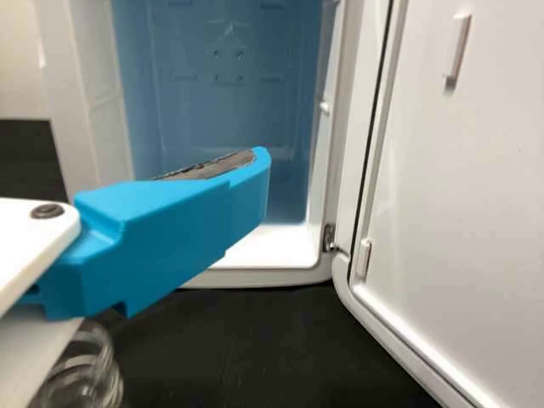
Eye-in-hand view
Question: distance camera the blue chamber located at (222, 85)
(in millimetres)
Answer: 437

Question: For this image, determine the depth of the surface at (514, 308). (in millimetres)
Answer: 212

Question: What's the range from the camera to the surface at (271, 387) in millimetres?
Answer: 293

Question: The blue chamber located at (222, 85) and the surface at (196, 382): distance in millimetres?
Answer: 314

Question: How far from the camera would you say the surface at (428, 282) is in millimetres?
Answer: 271

